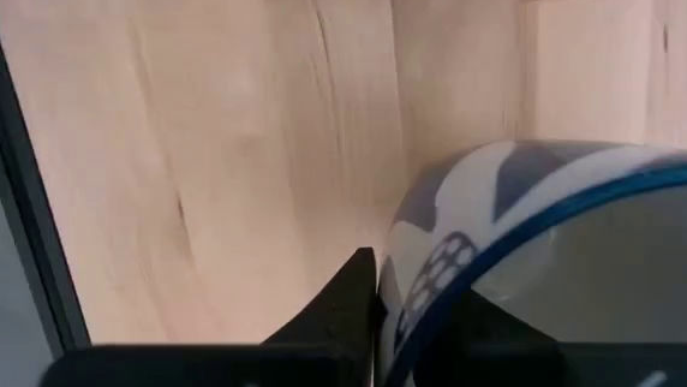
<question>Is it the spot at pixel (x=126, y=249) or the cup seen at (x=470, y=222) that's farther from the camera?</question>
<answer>spot at pixel (x=126, y=249)</answer>
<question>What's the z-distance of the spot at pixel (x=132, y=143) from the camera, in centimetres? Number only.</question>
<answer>15.2</answer>
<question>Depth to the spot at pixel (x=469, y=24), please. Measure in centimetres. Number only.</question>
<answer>13.7</answer>
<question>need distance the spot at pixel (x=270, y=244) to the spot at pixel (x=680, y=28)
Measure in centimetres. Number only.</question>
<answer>16.9</answer>
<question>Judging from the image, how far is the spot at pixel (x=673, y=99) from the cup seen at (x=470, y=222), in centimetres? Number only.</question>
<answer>12.3</answer>
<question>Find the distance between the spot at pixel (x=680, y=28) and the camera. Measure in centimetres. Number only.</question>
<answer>13.4</answer>
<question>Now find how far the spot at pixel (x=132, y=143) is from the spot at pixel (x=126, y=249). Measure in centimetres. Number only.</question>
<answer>4.4</answer>
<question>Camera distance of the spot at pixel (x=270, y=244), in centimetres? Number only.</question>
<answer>15.8</answer>
